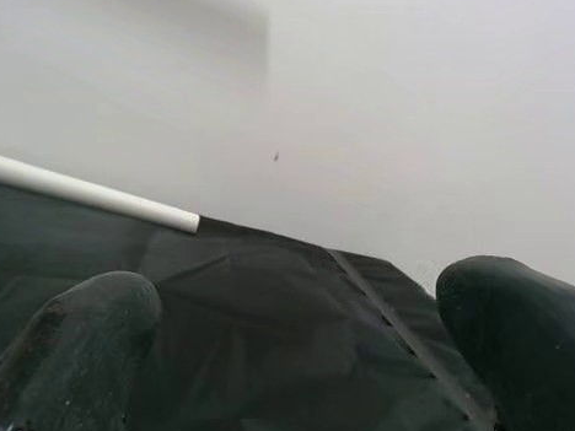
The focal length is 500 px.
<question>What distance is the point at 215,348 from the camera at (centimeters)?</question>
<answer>33.6 centimeters</answer>
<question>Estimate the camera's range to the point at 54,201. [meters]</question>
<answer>0.543 meters</answer>
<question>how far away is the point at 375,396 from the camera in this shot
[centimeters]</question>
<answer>35.3 centimeters</answer>
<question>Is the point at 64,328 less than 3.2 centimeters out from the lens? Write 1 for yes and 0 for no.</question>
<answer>0</answer>
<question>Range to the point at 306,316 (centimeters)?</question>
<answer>45.0 centimeters</answer>
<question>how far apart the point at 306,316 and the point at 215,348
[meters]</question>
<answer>0.131 meters</answer>
